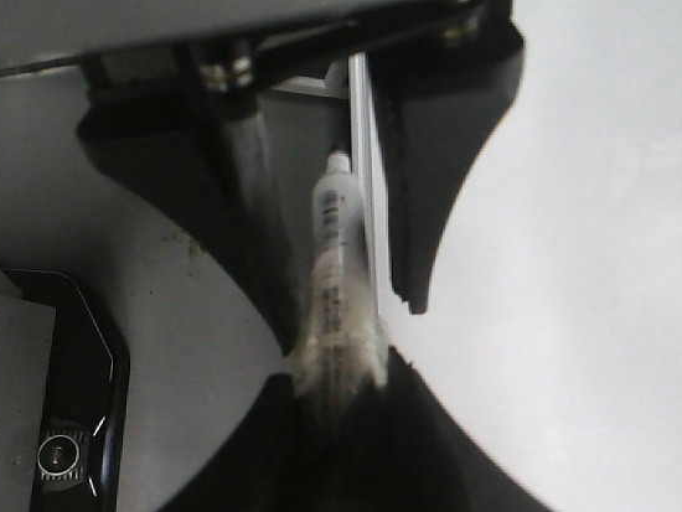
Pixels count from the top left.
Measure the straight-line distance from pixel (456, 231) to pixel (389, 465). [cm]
32.2 centimeters

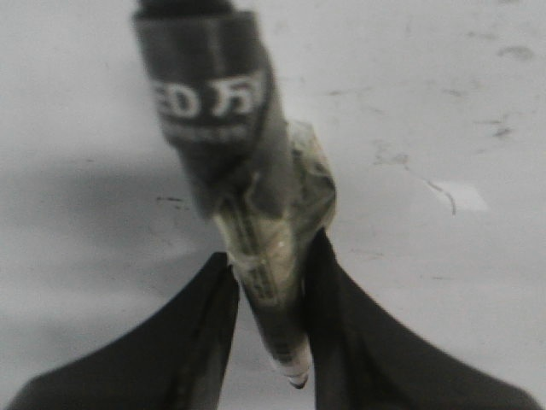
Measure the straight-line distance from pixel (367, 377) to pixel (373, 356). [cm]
0.6 centimeters

